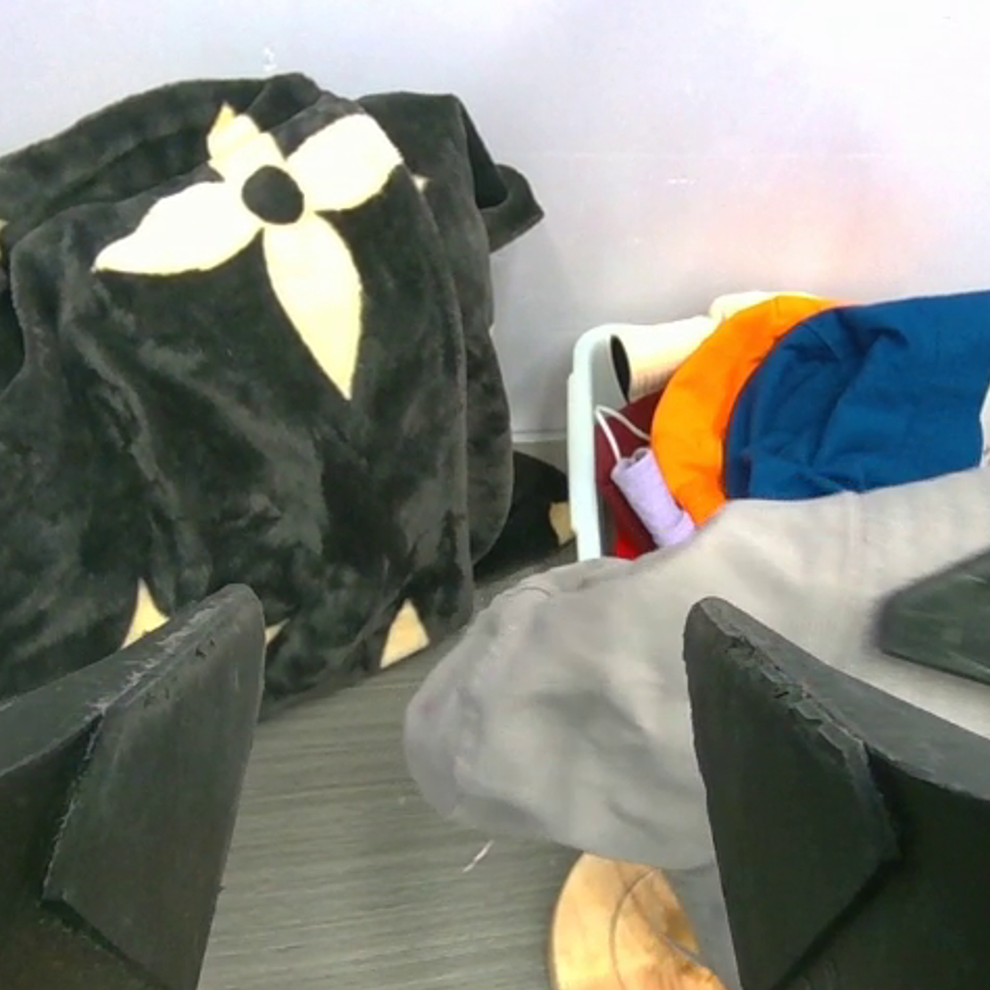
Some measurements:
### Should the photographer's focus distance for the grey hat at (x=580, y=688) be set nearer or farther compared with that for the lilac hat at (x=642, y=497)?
nearer

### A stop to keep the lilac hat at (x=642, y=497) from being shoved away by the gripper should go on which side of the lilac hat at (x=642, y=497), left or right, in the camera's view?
right

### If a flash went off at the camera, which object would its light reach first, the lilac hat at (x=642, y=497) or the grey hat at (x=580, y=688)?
the grey hat

